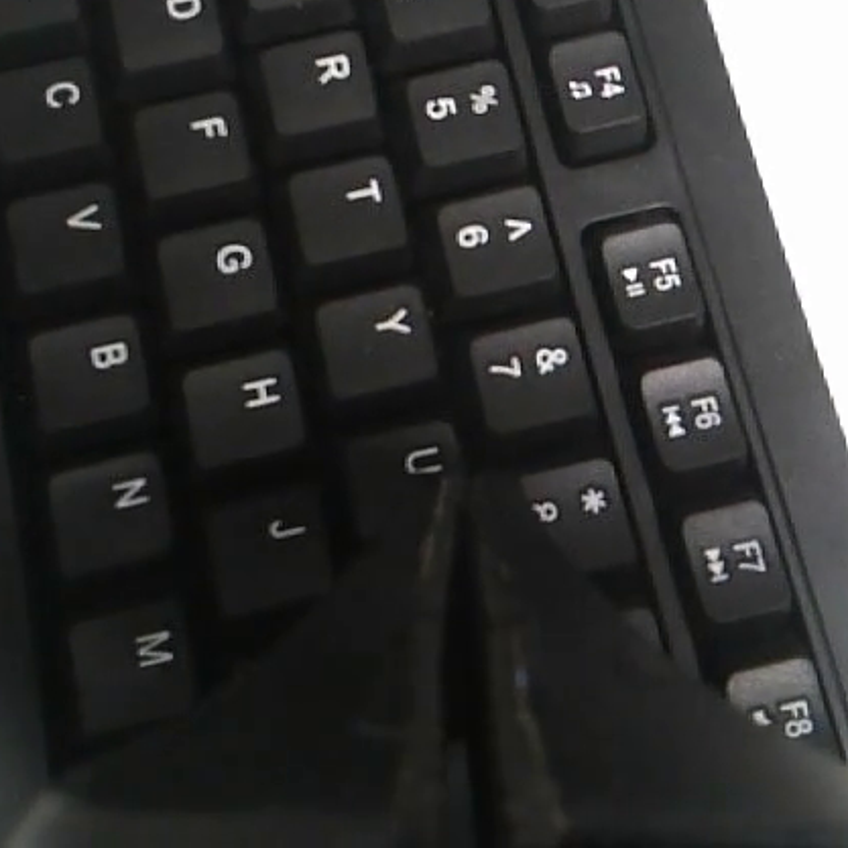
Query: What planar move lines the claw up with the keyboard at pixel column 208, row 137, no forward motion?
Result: 0.034 m to the left; 0.049 m up
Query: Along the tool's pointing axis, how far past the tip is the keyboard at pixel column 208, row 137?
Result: 0.039 m
